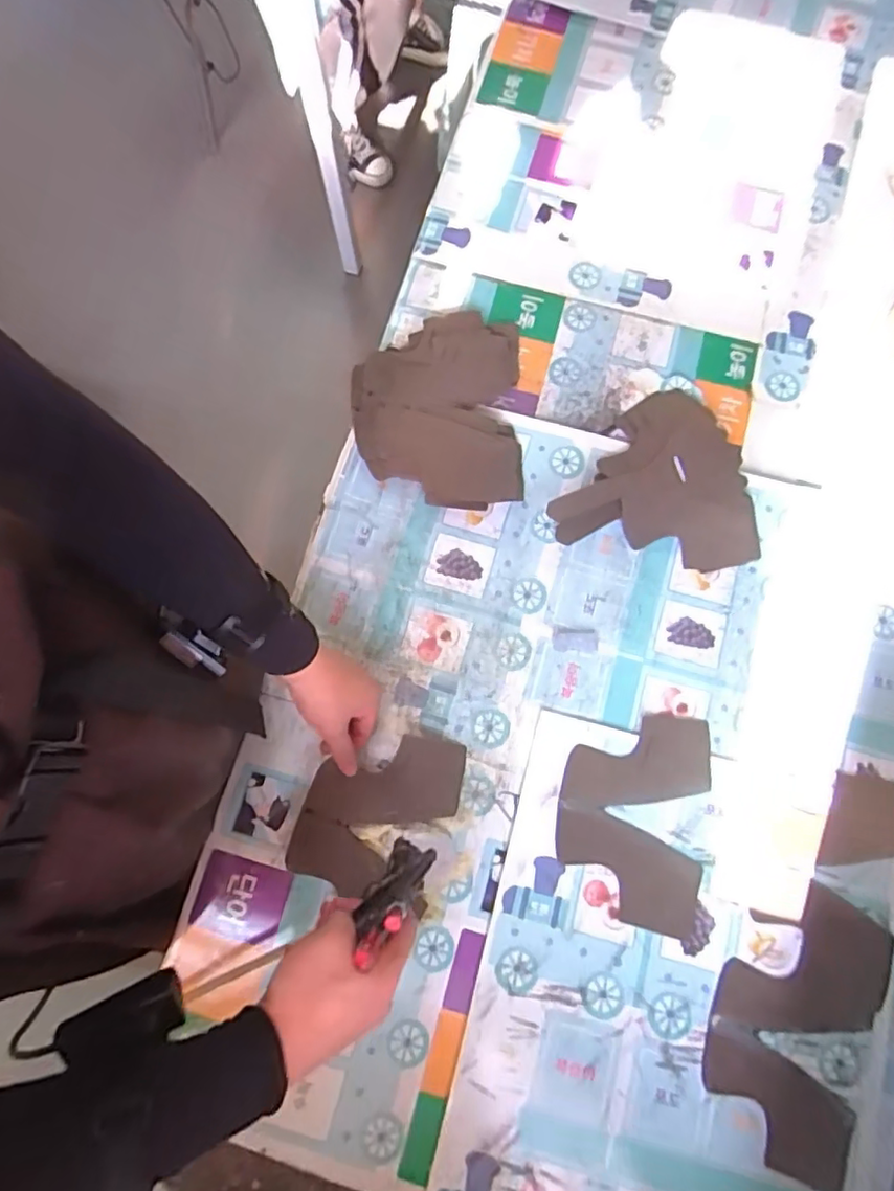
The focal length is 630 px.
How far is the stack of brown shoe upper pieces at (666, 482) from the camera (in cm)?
67.6
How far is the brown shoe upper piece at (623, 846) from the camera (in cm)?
61.8
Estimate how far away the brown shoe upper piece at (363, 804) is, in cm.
62.3
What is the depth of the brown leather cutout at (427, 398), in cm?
70.5
